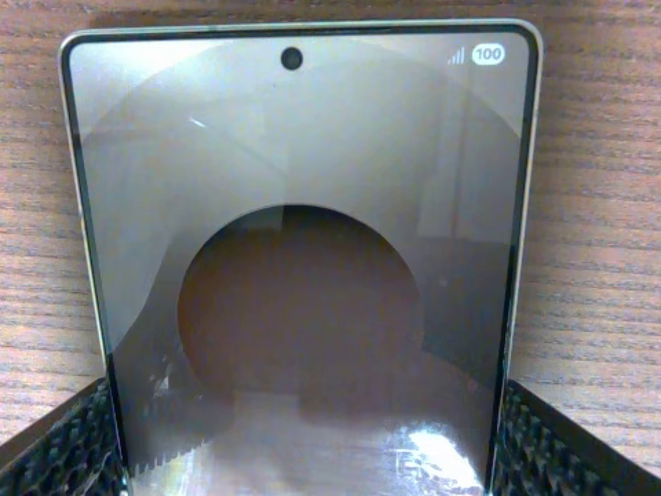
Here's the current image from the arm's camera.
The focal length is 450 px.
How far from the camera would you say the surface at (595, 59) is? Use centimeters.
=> Relative to the camera, the surface at (595, 59) sits at a depth of 8.0 cm.
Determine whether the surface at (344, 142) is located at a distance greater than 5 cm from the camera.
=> yes
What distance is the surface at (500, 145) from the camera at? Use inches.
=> The distance between the lens and the surface at (500, 145) is 3.1 in.
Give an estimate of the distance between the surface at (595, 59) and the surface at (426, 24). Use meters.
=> Measured in 3D, the distance from the surface at (595, 59) to the surface at (426, 24) is 0.032 m.
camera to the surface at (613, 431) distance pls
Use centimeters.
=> The camera is separated from the surface at (613, 431) by 9.9 cm.
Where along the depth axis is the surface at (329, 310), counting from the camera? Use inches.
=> The range from the camera to the surface at (329, 310) is 3.4 in.
